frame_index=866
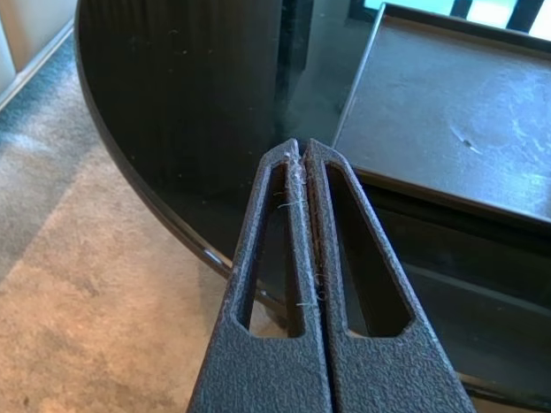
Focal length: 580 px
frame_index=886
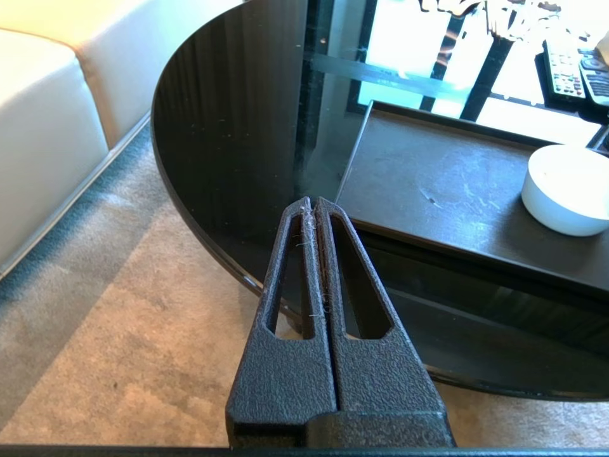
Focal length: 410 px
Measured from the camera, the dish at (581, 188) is 54 cm away.
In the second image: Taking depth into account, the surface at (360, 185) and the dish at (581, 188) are 28 cm apart.
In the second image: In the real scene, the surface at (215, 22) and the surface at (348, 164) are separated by 42 cm, point to point.
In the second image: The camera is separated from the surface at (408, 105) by 65 cm.
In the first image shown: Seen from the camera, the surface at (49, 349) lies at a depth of 82 cm.
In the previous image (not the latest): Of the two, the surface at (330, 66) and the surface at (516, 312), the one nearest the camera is the surface at (516, 312).
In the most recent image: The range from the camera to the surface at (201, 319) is 86 cm.
